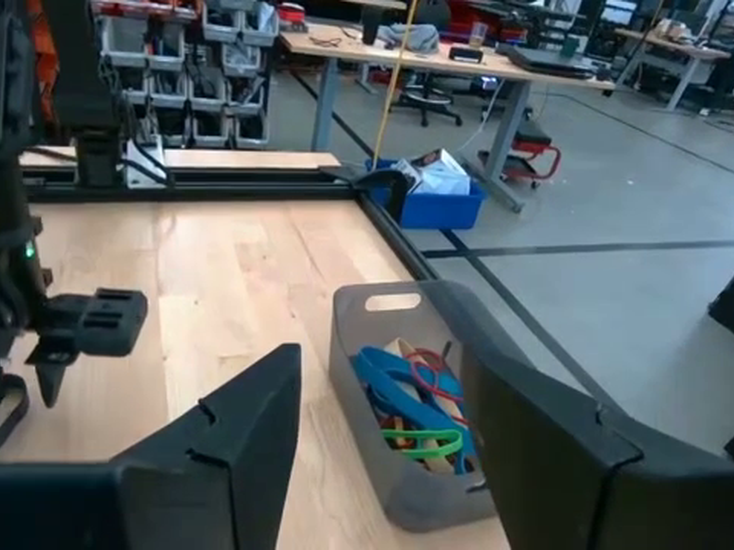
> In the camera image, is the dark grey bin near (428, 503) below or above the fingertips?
The dark grey bin near (428, 503) appears below the fingertips in the camera image.
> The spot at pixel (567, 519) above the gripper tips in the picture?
No.
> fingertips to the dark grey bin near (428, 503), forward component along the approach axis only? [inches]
6.1 in.
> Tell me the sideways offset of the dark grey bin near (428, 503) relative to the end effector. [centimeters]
Looks like 5.2 cm right.
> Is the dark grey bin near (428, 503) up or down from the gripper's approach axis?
You'd move down.
